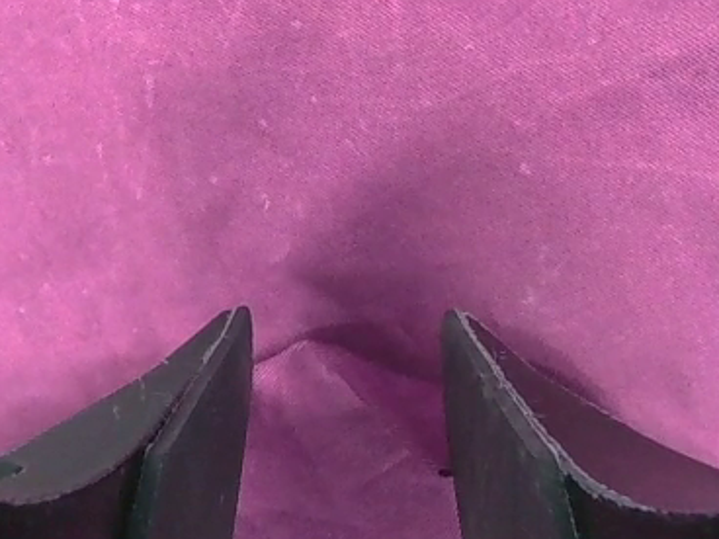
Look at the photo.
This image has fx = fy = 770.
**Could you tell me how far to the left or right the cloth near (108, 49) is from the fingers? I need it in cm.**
left: 4.7 centimetres

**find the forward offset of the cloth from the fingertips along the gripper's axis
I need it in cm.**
4.5 centimetres

